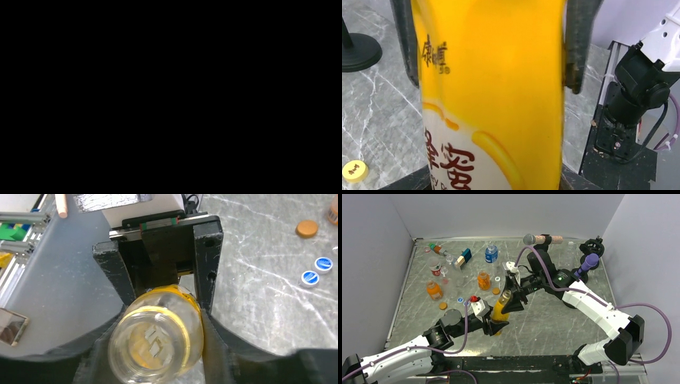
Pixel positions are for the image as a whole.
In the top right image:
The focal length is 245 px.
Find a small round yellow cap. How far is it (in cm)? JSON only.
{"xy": [354, 172], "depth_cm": 32.9}
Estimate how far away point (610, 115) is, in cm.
46.8
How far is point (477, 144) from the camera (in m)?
0.067
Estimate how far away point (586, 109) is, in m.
0.491
